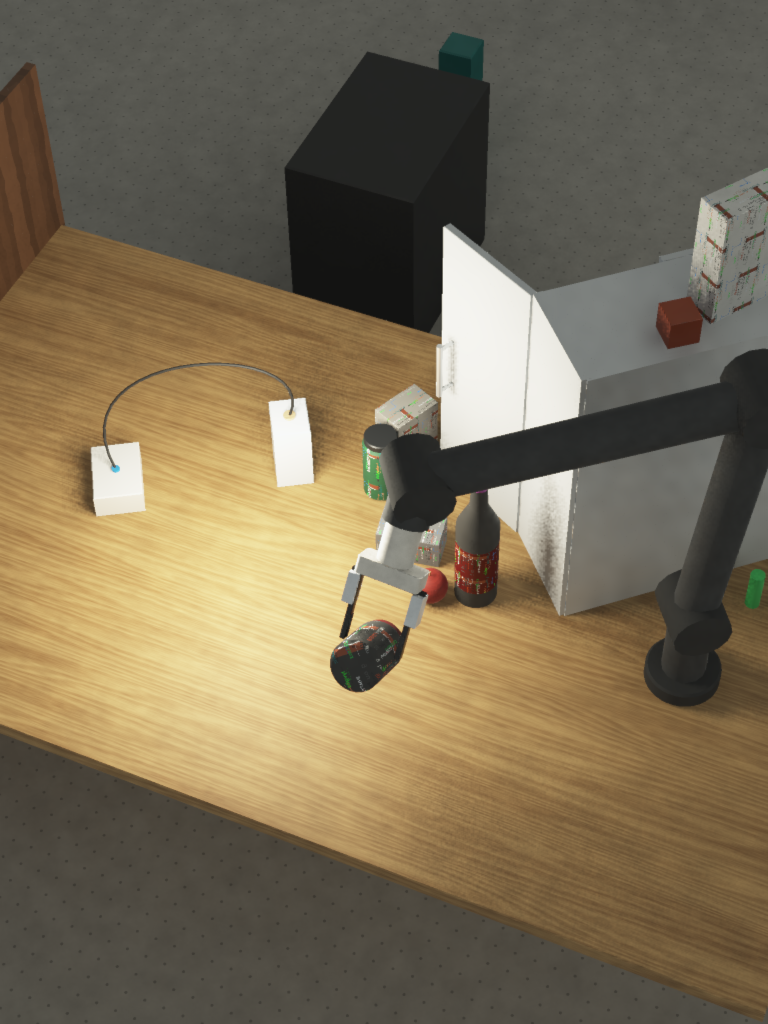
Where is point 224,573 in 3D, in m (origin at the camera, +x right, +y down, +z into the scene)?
(-0.285, 0.110, 3.457)

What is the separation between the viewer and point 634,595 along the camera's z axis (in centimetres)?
341.0

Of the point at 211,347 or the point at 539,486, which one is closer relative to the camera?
the point at 539,486

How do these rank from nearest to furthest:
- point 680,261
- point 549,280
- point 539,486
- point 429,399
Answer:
point 680,261 < point 539,486 < point 429,399 < point 549,280

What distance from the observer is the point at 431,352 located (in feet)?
12.49

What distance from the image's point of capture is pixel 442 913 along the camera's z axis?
3.85m

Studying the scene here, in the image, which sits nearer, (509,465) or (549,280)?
(509,465)

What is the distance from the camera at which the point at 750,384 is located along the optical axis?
9.020ft

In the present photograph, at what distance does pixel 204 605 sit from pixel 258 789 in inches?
15.57

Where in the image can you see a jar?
(365, 656)

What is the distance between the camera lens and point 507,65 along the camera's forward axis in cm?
560.0

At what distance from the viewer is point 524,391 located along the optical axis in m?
3.22

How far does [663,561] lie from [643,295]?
1.750ft

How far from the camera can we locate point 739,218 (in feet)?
9.37

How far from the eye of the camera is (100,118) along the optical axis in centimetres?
546.9

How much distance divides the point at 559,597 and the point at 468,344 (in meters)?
0.47

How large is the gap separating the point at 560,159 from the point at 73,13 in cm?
158.0

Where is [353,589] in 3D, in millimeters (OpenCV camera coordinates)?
(-48, 121, 3022)
